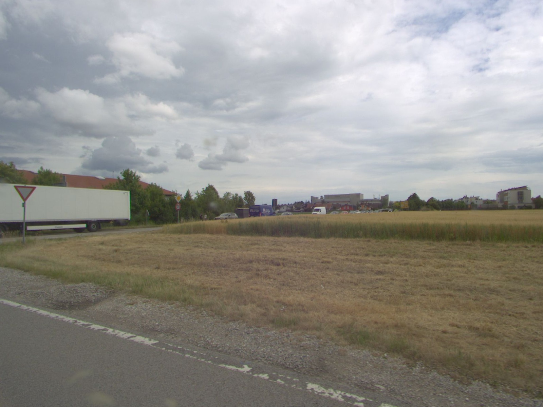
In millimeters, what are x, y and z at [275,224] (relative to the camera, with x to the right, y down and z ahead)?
(303, 1308, 22092)

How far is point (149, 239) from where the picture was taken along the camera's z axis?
19.3 m

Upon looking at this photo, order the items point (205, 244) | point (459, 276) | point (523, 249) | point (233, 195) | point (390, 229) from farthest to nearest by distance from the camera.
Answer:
point (233, 195) > point (390, 229) > point (205, 244) > point (523, 249) > point (459, 276)

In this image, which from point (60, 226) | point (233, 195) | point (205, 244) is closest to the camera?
point (205, 244)

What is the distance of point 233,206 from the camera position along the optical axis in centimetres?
7236

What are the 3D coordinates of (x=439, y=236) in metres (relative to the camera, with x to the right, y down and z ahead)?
(8.95, 1.68, 17.17)

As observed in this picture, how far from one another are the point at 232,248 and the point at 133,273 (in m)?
6.84

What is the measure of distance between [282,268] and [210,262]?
94.1 inches

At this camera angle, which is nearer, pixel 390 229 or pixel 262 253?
pixel 262 253

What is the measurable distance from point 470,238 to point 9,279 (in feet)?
58.7

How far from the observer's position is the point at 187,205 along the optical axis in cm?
5928

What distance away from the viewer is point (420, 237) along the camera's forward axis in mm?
17459

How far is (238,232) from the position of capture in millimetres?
23065

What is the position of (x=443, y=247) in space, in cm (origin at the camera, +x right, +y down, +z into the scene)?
(737, 180, 1381)

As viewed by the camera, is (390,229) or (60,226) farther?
(60,226)

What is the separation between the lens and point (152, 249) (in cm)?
1448

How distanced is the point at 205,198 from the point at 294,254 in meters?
56.4

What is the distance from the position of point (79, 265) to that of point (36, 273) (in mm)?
1356

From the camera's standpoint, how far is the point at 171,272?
30.1 ft

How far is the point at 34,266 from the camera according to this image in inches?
376

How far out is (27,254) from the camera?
12.7m

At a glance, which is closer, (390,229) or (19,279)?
(19,279)

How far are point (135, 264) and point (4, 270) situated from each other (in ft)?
10.6
